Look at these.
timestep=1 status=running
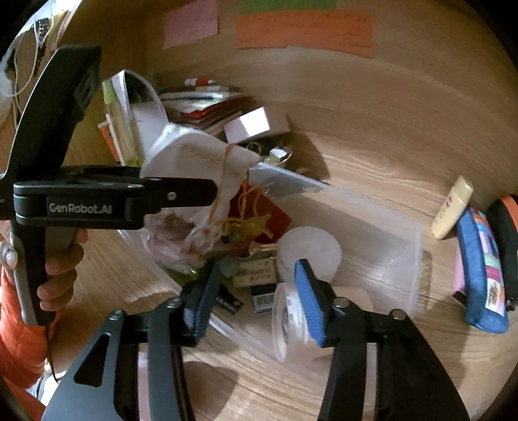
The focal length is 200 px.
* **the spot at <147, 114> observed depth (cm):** 24.3
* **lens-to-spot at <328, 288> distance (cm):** 8.9
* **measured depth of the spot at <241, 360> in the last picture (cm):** 14.2
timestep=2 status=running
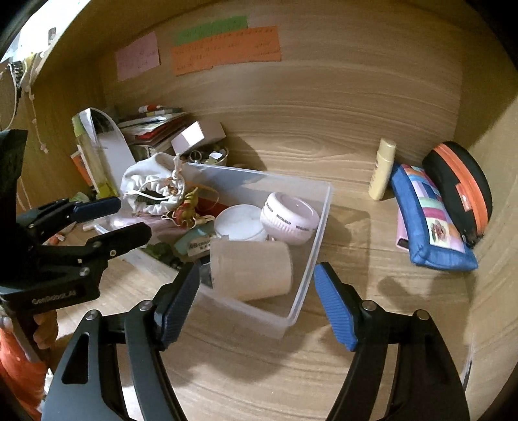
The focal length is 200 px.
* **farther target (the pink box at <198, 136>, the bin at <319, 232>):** pink box
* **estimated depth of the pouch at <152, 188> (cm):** 20.7
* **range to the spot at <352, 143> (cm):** 29.3
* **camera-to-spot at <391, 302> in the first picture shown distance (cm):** 16.4
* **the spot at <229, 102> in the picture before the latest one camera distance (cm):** 26.0
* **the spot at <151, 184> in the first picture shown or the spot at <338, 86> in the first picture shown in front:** spot at <151, 184> in the first picture shown
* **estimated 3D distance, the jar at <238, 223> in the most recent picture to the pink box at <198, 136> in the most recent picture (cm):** 16.6
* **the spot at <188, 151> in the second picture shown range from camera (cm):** 32.3
